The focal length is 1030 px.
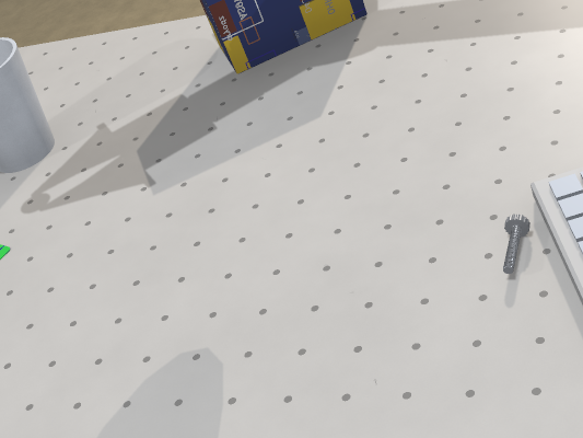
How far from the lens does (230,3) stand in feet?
2.695

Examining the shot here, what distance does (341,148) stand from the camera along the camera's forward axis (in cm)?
72.6

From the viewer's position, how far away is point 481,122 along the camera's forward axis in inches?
27.40

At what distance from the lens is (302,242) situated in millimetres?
661

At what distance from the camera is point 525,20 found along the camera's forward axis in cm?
77.6

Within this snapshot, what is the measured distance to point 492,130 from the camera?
0.685m

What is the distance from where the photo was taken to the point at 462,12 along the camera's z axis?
2.676 feet

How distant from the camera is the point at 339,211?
0.672 metres
